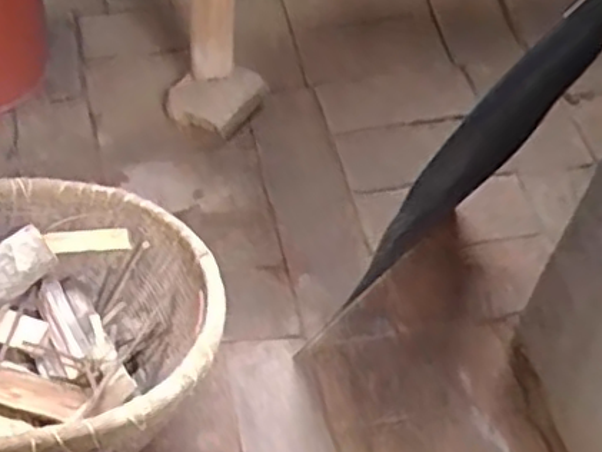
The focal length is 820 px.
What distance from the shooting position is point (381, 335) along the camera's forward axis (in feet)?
3.443

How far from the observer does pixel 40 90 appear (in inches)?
50.06

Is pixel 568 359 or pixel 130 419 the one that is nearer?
pixel 130 419

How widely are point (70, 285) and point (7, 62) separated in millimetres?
515

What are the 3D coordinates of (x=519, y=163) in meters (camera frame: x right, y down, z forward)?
(0.310, -0.088, 1.246)

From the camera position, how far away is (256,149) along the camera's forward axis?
4.001ft

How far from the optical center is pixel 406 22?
143.1 centimetres

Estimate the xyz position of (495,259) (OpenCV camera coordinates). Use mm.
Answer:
(254, 45, 1138)

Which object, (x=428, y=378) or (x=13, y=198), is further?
(x=428, y=378)

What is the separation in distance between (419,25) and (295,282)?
22.56 inches

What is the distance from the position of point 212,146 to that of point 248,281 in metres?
0.248

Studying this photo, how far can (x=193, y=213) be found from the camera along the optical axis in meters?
1.162

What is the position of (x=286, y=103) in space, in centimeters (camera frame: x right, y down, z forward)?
(-2.5, -19.4, 131.9)

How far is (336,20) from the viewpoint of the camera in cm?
142.3

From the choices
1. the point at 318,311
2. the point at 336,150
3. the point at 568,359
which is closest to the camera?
the point at 568,359

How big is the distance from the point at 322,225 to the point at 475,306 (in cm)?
22.2

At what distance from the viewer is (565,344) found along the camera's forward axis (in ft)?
3.169

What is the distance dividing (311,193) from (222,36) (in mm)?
272

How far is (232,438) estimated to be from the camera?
908 millimetres

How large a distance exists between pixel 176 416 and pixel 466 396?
0.345 metres

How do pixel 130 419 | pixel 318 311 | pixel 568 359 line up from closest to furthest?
pixel 130 419 → pixel 568 359 → pixel 318 311

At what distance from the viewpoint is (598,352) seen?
901 millimetres

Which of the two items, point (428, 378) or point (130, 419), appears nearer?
point (130, 419)
